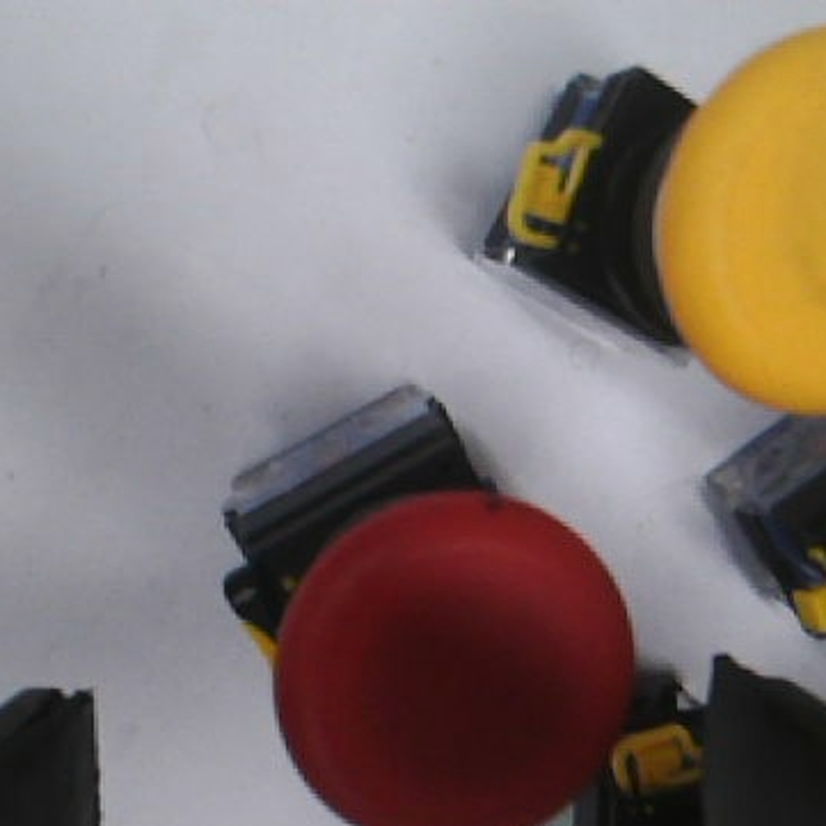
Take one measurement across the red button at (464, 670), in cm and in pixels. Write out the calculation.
True size ≈ 3.8 cm
Opposite edges: (278, 670), (632, 670)
Apparent size = 632 - 278 = 354 px
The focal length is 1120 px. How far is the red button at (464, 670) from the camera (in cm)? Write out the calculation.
Depth = focal length × true size / apparent size = 1120 × 3.8 / 354 = 12.0 cm
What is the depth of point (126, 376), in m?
0.177
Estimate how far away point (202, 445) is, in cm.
18.1
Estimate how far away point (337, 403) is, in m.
0.184
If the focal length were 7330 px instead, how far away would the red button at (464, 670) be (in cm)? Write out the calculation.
Depth = focal length × true size / apparent size = 7330 × 3.8 / 354 = 78.7 cm
